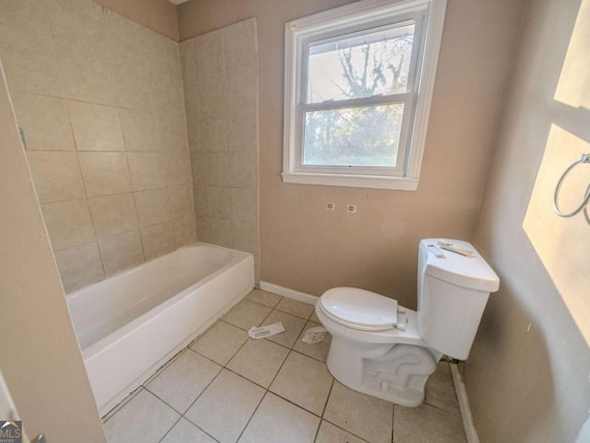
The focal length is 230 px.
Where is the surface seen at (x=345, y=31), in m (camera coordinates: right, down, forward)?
(0.31, -1.19, 1.44)

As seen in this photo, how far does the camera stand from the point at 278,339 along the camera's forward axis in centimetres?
155

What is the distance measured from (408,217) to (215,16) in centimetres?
202

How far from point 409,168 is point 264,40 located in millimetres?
1317

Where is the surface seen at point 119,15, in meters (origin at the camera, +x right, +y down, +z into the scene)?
(-1.19, -1.39, 1.50)

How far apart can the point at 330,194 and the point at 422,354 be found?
1.05 m

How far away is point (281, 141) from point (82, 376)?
158 cm

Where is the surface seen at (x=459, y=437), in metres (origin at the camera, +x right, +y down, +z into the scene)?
(0.74, 0.98, 1.06)

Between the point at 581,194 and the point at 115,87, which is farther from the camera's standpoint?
the point at 115,87

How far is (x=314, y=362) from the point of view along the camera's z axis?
140cm

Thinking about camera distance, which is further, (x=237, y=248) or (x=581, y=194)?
(x=237, y=248)

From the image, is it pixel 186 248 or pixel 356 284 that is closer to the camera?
pixel 356 284

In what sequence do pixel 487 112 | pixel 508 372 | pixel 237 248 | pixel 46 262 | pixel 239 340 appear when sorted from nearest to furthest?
1. pixel 46 262
2. pixel 508 372
3. pixel 487 112
4. pixel 239 340
5. pixel 237 248

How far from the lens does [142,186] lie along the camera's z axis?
1785mm

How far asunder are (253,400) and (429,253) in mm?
1142

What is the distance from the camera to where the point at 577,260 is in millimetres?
649

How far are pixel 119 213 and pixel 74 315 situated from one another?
73 centimetres

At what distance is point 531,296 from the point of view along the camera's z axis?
2.70 feet

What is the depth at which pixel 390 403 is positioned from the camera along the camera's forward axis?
120 cm

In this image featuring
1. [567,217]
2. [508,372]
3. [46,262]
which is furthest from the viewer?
[508,372]

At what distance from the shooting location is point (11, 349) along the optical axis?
0.52m

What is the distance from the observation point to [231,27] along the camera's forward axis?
1642 millimetres

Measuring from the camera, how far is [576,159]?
703 mm
